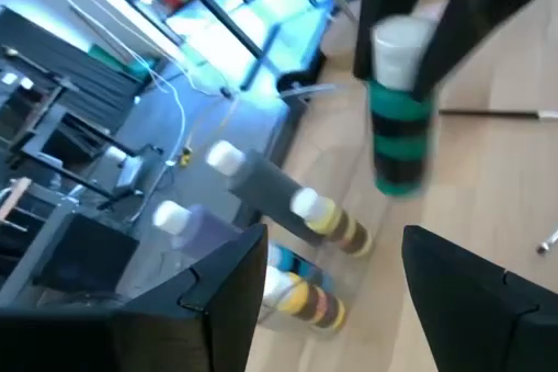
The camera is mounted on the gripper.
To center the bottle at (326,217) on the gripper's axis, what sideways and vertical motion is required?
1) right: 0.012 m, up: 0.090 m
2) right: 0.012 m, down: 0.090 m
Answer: 2)
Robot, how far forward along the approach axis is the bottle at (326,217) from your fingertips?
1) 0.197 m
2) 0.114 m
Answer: 1)
